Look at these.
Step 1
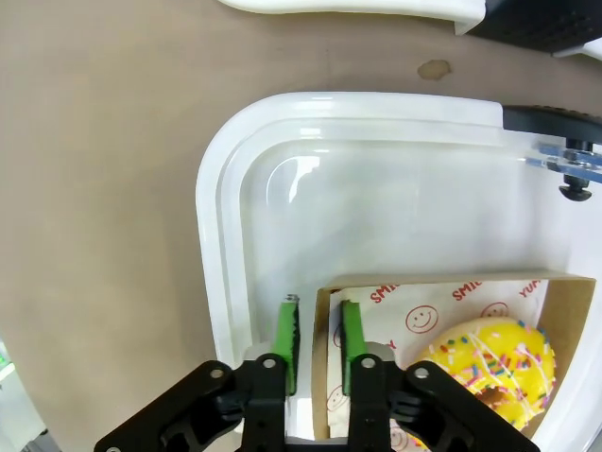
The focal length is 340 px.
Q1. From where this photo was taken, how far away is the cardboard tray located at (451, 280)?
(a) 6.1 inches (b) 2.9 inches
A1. a

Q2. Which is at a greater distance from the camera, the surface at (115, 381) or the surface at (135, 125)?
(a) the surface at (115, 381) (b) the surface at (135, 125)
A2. a

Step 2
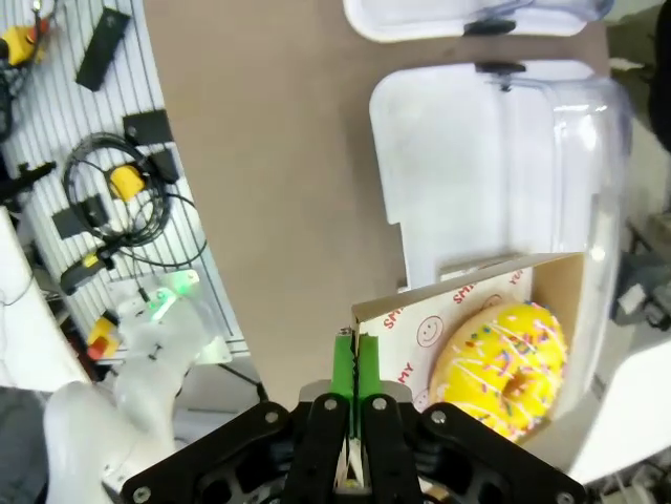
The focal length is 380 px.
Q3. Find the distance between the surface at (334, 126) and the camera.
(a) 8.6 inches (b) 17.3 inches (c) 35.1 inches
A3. b

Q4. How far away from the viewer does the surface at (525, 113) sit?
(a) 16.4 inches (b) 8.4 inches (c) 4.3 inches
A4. a

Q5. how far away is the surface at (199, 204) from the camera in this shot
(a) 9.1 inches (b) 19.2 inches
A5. b

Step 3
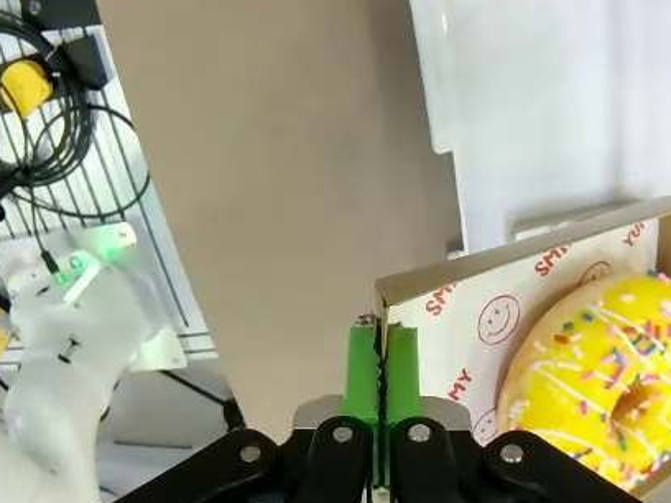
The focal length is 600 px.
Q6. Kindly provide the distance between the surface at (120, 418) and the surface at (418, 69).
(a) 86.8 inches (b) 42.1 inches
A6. a

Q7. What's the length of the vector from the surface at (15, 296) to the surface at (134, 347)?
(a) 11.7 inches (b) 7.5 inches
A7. b

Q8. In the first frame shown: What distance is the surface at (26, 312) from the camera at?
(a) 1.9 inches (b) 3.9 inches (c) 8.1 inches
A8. c

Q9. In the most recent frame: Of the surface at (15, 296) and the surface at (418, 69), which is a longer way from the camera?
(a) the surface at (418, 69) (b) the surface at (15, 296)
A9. b

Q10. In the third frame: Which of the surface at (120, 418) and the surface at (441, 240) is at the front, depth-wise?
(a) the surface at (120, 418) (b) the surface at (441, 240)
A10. b

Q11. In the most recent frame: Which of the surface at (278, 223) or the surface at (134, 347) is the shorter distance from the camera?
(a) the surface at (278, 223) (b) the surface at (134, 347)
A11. a

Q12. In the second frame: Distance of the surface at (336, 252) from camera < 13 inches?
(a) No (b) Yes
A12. a

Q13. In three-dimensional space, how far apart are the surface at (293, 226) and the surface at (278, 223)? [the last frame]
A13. 0.5 inches

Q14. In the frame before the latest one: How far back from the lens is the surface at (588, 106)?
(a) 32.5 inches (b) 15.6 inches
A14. b

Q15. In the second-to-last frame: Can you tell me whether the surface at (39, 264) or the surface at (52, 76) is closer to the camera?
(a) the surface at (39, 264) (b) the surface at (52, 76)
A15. b

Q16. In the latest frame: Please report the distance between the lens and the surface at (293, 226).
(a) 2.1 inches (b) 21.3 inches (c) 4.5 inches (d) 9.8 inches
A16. b

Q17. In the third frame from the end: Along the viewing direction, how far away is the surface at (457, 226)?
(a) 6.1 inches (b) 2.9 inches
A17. a

